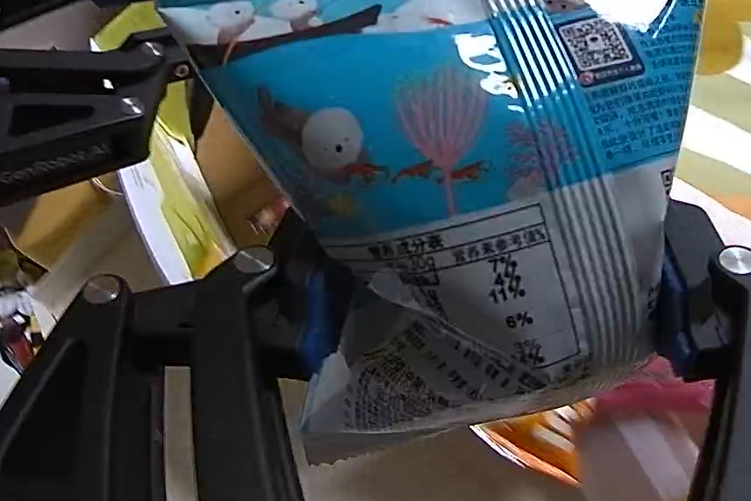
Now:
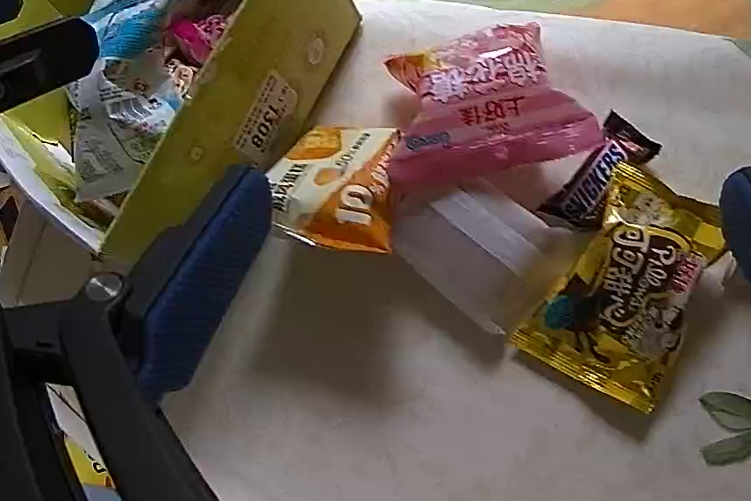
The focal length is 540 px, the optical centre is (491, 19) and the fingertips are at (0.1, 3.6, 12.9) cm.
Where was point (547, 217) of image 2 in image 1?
[702, 455]
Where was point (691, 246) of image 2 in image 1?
out of view
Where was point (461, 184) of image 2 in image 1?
[651, 413]
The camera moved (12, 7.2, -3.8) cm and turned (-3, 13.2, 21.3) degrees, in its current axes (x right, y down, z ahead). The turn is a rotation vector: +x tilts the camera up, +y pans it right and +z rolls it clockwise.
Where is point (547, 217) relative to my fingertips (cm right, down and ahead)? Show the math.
In image 1: (702, 455)
Lens distortion: too large to triangulate
Estimated depth ≈ 29.4 cm
Right of the camera ≈ 3.2 cm
Down from the camera ≈ 11.3 cm
Offset = (right, down, depth) - fingertips = (3.2, 11.3, 29.4) - (0.1, 3.6, 12.9) = (3.1, 7.7, 16.5) cm
Would closing now pinch that exact spot? no
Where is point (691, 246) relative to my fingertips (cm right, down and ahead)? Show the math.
In image 1: out of view, so can't triangulate
Estimated depth ≈ 24.4 cm
Right of the camera ≈ 10.2 cm
Down from the camera ≈ 11.5 cm
Offset = (right, down, depth) - fingertips = (10.2, 11.5, 24.4) - (0.1, 3.6, 12.9) = (10.1, 7.9, 11.5) cm
Would closing now pinch that exact spot? no
